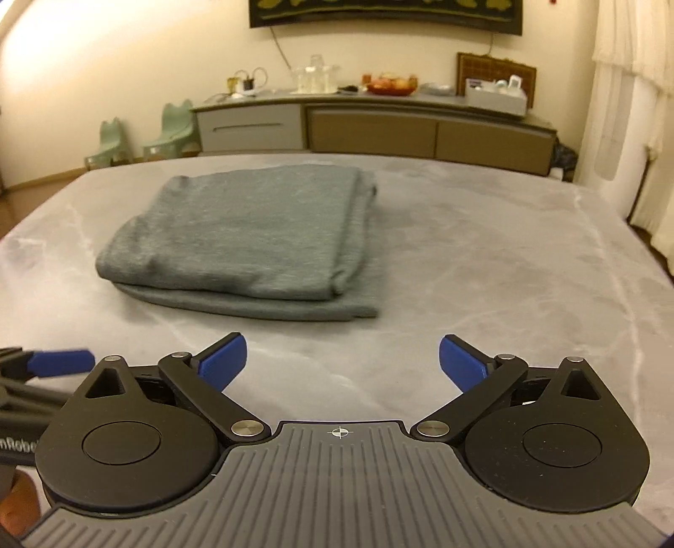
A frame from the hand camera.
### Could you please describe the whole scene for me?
A folded grey cloth lies on a pale, marble-patterned table, with a black and grey gripper in the foreground. Behind the table is a long low cabinet with various items on top, including a red dish and some clear containers. Small green chairs stand by the wall on the left, and white curtains hang on the right.

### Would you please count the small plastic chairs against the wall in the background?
There are two small plastic chairs against the wall.

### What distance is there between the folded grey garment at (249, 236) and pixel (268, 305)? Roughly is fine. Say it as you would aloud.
Sixty-six millimetres.

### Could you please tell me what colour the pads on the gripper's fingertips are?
The pads on the gripper's fingertips are blue.

